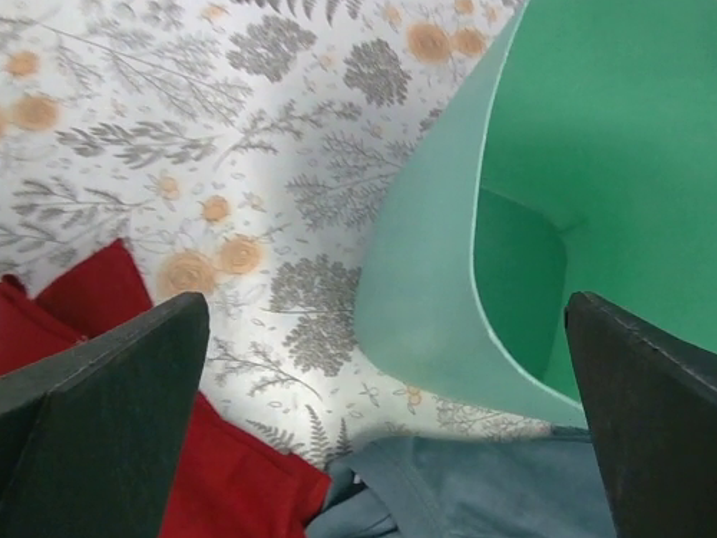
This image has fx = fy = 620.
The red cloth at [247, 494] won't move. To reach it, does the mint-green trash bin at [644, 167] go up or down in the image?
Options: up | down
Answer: down
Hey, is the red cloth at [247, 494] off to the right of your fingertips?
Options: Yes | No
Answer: No
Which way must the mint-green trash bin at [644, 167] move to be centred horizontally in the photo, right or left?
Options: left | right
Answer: left
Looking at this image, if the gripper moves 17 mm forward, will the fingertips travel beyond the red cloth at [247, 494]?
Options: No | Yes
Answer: No
